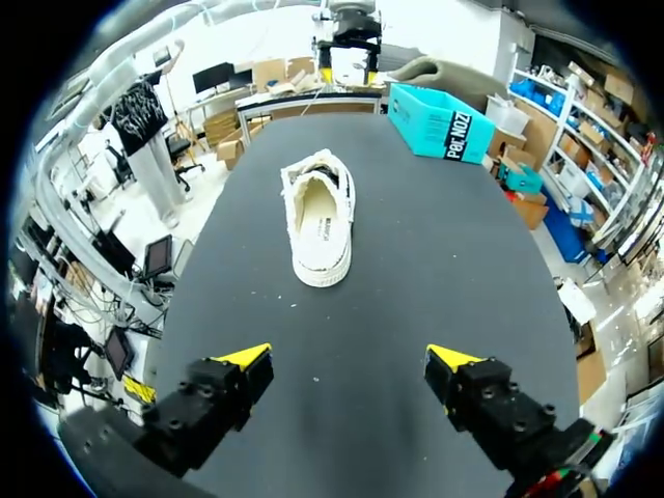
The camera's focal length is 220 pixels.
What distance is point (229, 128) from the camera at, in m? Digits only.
2.175
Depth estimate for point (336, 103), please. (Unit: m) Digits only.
1.155
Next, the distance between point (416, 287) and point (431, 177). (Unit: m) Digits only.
0.291
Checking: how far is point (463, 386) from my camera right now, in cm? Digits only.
6.2
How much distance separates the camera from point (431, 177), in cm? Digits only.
43.8
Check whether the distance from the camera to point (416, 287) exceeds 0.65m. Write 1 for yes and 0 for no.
0
